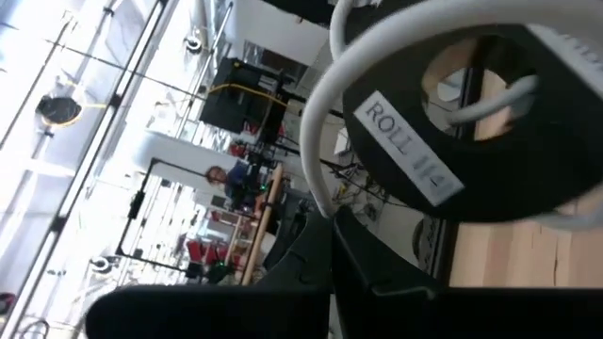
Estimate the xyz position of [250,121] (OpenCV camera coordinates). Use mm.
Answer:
(-467, -438, 2649)

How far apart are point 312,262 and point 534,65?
66 mm

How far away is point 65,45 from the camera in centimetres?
290.4

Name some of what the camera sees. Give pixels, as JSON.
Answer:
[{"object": "white cord", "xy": [319, 192]}]

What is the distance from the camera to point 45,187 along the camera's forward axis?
3.26 m

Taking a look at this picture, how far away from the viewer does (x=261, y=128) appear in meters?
2.65

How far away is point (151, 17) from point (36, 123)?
1692 mm

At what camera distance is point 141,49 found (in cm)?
349.0

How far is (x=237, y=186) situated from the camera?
2.62m

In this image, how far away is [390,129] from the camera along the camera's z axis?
0.274ft

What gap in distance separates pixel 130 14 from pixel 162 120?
48.15 inches

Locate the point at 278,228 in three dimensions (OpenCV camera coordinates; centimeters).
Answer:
(-20.8, 45.4, 248.1)

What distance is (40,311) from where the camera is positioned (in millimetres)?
3361

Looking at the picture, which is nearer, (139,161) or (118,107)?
(118,107)

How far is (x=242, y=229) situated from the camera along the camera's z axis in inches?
97.68

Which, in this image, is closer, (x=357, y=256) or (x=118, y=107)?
(x=357, y=256)

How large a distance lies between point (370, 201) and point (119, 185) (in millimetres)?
3041

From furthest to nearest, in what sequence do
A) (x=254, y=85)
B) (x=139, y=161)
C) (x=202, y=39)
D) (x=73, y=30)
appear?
(x=202, y=39)
(x=139, y=161)
(x=73, y=30)
(x=254, y=85)
